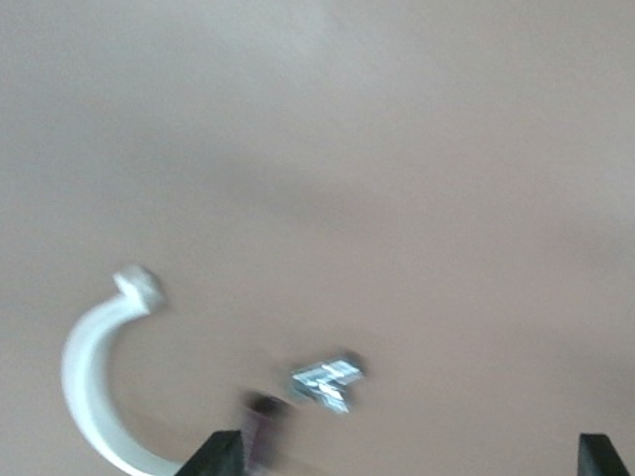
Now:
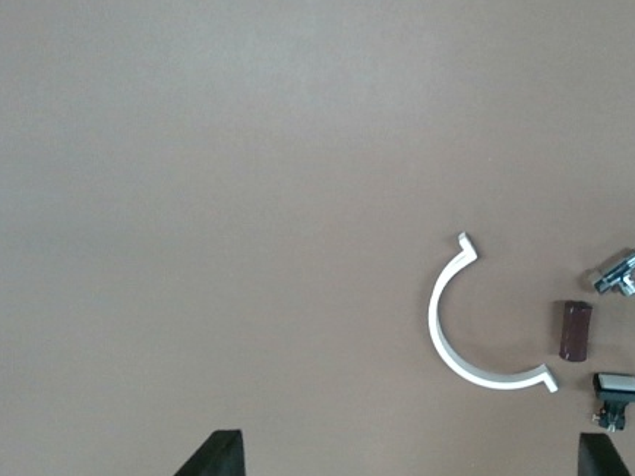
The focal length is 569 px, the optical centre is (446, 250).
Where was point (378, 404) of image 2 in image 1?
[12, 451]
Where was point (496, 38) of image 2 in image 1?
[231, 31]
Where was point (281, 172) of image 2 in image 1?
out of view
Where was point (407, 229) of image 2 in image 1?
[81, 245]
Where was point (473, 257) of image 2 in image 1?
[144, 305]
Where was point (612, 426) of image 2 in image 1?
out of view
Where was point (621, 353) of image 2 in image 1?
out of view
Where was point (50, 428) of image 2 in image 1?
out of view
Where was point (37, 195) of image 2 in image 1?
out of view
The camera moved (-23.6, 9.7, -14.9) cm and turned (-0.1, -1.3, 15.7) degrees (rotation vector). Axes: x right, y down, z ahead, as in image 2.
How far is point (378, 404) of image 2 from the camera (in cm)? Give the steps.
In image 1: (12, 451)
Lens distortion: small
Corrected for the turn = (12, 451) rotated by (0.1, 1.3, -15.7) degrees = (101, 553)
Shift in x = 101 - 378 = -277 px
Pixels from centre = 101 - 446 = -345 px
Depth = (focal length · move right - pixels from centre · move ahead) / shift = (569 · (-23.6) - (-345) · (-14.9)) / (-277) = (-13428.4 - 5140.5) / (-277) = -18568.9 / (-277) = 67.0 cm
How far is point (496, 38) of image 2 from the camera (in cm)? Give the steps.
In image 1: (231, 31)
Lens distortion: small
Corrected for the turn = (231, 31) rotated by (0.1, 1.3, -15.7) degrees = (195, 96)
Shift in x = 195 - 496 = -301 px
Pixels from centre = 195 - 446 = -251 px
Depth = (focal length · move right - pixels from centre · move ahead) / shift = (569 · (-23.6) - (-251) · (-14.9)) / (-301) = (-13428.4 - 3739.9) / (-301) = -17168.3 / (-301) = 57.0 cm
